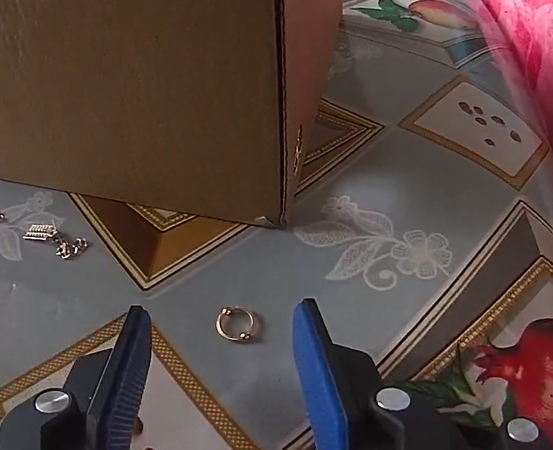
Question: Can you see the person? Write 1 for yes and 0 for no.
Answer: 0

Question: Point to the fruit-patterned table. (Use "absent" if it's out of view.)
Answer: [369, 178]

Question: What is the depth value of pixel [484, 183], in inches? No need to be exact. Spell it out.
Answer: seven inches

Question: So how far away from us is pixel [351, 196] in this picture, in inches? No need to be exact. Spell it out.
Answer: seven inches

